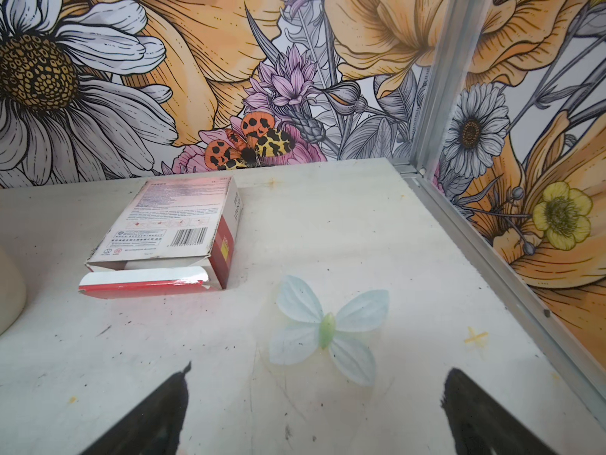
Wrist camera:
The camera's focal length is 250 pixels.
**Range to pixel 158,89?
A) 19.2 centimetres
B) 38.4 centimetres**
B

**which is nearer, pixel 309,165 or pixel 536,77
A) pixel 536,77
B) pixel 309,165**
A

**How far into the scene is pixel 284,225, counting from the camera?
A) 31.3 centimetres
B) 44.6 centimetres**
A

**i need the depth for pixel 312,314
A) 4.9 centimetres
B) 2.3 centimetres
C) 22.3 centimetres
D) 10.5 centimetres**
C

**Estimate the distance from the camera to pixel 415,320.
A) 33.5 centimetres
B) 82.0 centimetres
C) 52.4 centimetres
D) 21.4 centimetres**
D

**How far does the camera sit from pixel 583,304?
A) 48.5 centimetres
B) 23.6 centimetres**
B

